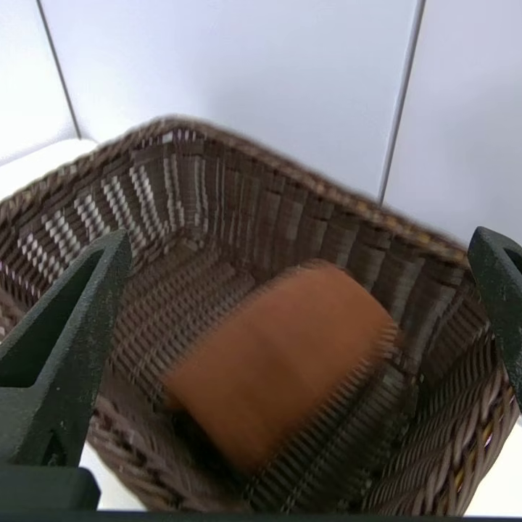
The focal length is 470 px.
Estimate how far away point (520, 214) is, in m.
0.229
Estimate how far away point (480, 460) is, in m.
0.179
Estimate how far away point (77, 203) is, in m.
0.322
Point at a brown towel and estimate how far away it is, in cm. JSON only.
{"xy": [255, 379], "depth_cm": 24.0}
